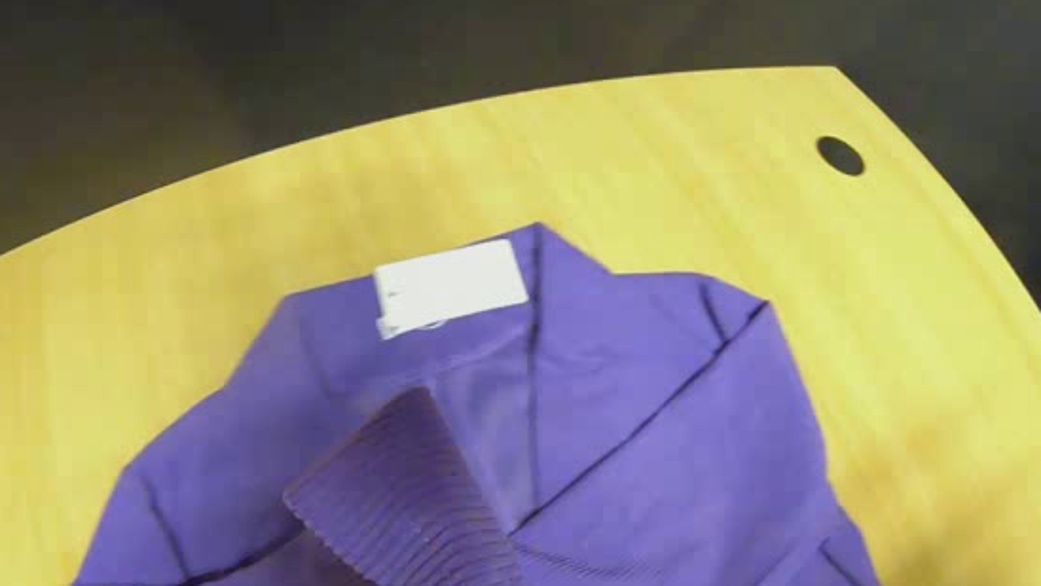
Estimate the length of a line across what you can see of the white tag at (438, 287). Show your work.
True size ≈ 9.9 cm
Edges: (379, 303), (518, 266)
Size in the image = √((518 - 379)² + (303 - 266)²) = 144 px
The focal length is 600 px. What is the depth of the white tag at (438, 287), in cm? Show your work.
Distance from the camera = focal length × true size / size in the image = 600 × 9.9 / 144 = 41.2 cm
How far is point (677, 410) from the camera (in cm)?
37.9
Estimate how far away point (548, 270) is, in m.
0.41
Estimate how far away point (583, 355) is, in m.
0.39
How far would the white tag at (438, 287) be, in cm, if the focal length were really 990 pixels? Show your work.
Distance from the camera = focal length × true size / size in the image = 990 × 9.9 / 144 = 68.1 cm
